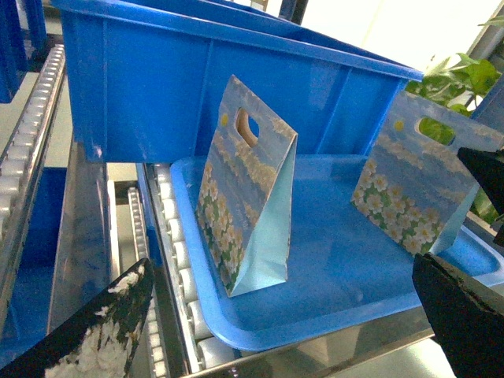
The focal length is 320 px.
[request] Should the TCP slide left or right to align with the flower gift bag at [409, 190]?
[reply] right
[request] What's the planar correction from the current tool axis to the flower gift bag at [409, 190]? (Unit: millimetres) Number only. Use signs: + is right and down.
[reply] [163, 106]
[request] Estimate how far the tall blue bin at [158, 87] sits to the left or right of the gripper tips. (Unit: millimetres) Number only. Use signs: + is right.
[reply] -116
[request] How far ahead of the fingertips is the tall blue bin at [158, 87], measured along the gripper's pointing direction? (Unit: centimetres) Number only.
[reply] 28.0
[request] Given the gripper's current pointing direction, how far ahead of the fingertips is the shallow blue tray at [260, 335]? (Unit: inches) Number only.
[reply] 2.5
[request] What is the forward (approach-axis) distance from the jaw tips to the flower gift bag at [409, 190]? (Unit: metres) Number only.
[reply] 0.237
